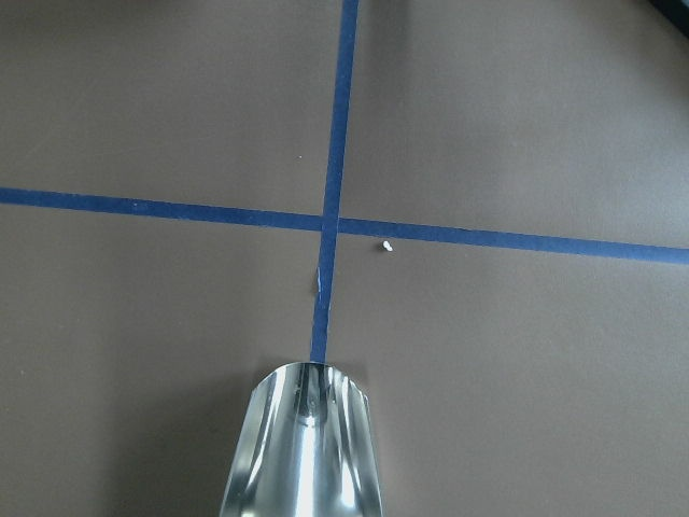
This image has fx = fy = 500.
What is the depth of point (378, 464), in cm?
32.5
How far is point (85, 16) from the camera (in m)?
0.310
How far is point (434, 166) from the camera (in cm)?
32.1
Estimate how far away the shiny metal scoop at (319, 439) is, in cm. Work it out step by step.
Real span ≈ 8.1 cm
Opposite edges: (239, 439), (371, 439)
Span in the image = 371 - 239 = 132 px
Depth = focal length × real span / span in the image = 500 × 8.1 / 132 = 30.7 cm
